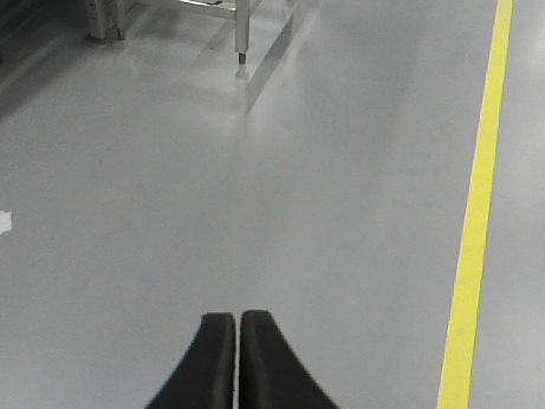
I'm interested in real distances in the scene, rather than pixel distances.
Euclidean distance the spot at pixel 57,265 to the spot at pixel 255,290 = 0.5 meters
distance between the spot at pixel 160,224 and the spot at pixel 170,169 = 0.2 meters
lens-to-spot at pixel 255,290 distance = 1.3 meters
